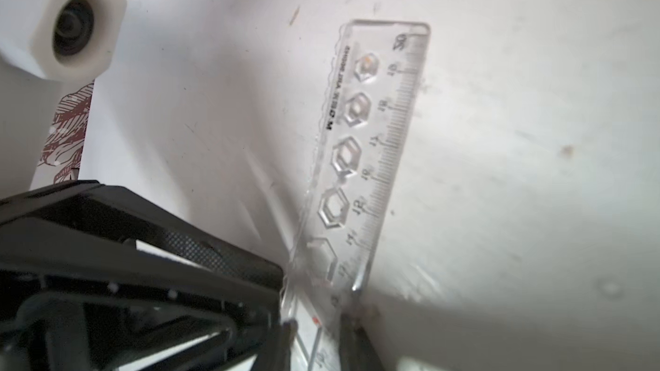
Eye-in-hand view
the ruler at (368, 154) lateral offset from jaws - right: 0.017 m
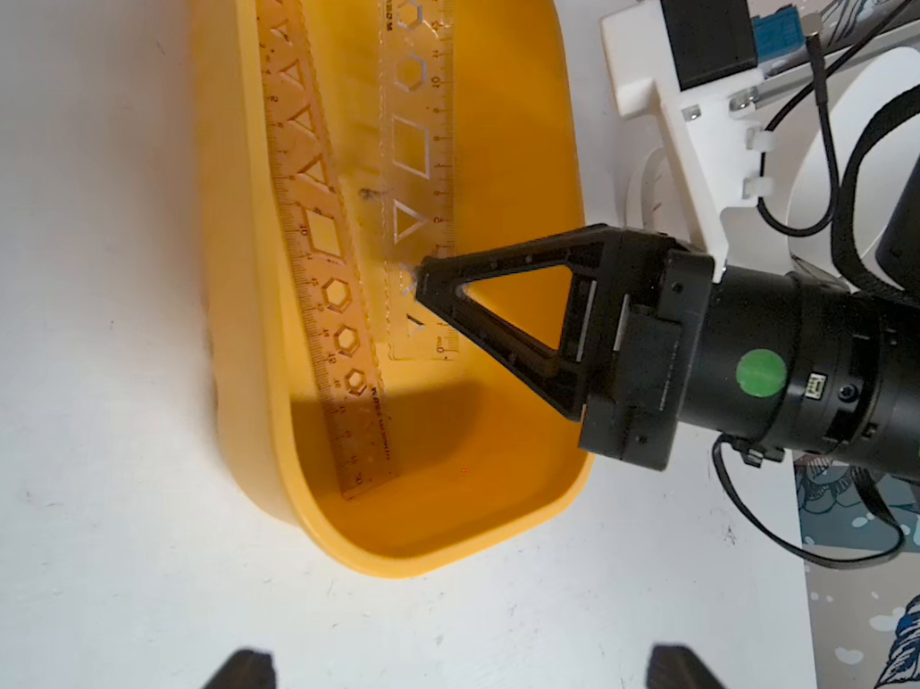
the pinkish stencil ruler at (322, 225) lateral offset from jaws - left: 0.060 m
